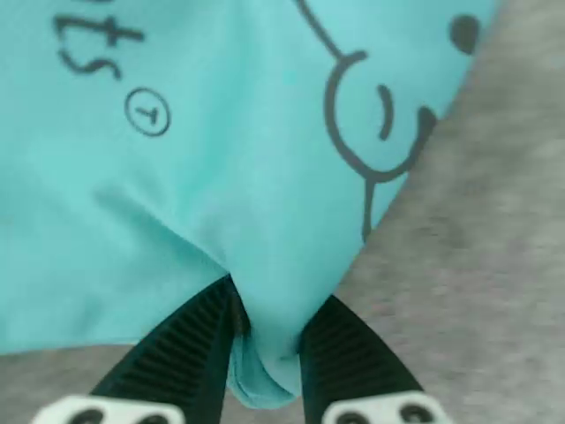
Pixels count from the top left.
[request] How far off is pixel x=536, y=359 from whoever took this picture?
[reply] Approx. 19.9 cm.
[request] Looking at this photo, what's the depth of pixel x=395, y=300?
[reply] Approx. 17.0 cm.
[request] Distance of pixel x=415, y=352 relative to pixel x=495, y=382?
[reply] Approx. 5.3 cm.
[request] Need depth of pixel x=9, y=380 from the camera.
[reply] Approx. 14.7 cm.
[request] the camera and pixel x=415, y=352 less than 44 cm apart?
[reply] Yes.
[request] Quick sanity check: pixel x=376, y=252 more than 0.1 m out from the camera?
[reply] Yes.
